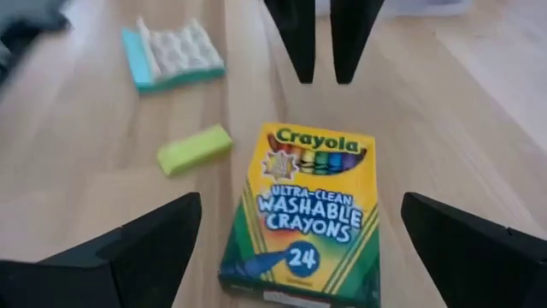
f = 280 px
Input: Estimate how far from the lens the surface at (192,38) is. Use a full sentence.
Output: The range from the camera to the surface at (192,38) is 26.6 centimeters.
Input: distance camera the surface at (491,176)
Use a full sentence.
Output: Seen from the camera, the surface at (491,176) lies at a depth of 19.2 centimeters.
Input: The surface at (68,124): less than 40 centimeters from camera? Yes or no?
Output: yes
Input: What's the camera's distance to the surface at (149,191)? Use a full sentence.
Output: Measured from the camera, the surface at (149,191) is 17.4 centimeters away.
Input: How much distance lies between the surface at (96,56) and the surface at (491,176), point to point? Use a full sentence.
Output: From the surface at (96,56) to the surface at (491,176) it is 34.4 centimeters.
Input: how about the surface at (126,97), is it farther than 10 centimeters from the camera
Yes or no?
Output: yes
